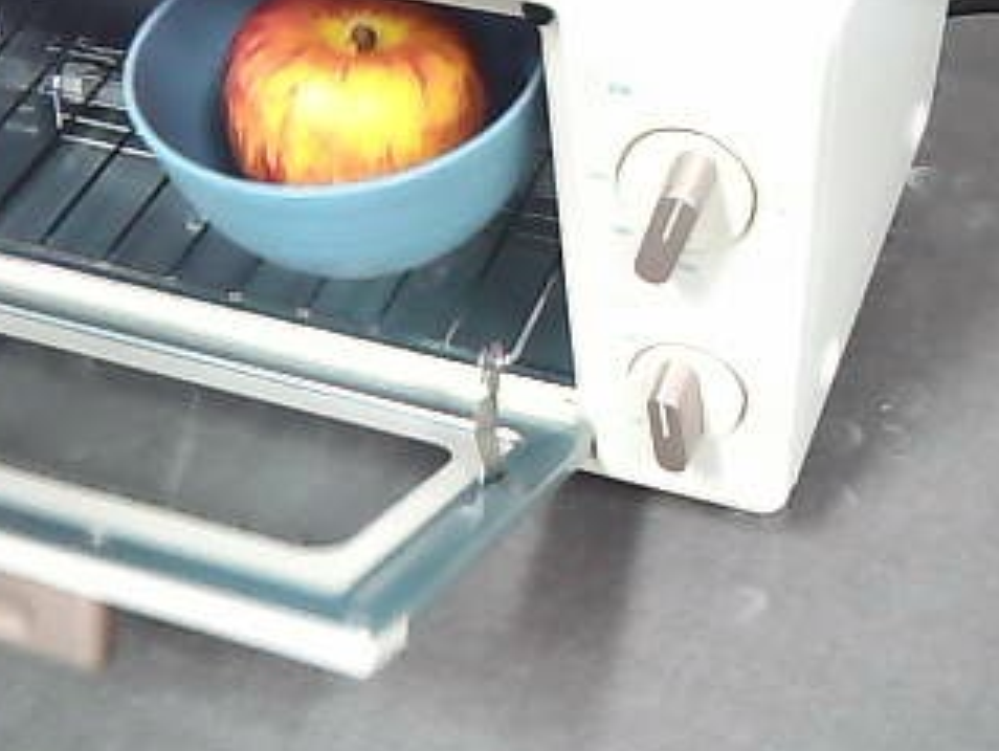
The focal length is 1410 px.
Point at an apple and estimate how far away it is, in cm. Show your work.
Position in the image: (347, 83)
Edge pixels: (224, 84), (482, 84)
Size in pixels = 482 − 224 = 258 px
True size ≈ 7.3 cm
Depth = focal length × true size / size in pixels = 1410 × 7.3 / 258 = 39.9 cm
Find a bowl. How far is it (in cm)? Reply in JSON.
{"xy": [381, 224], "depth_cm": 39.0}
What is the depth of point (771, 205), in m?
0.354
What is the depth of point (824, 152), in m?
0.345
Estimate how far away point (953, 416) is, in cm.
51.6
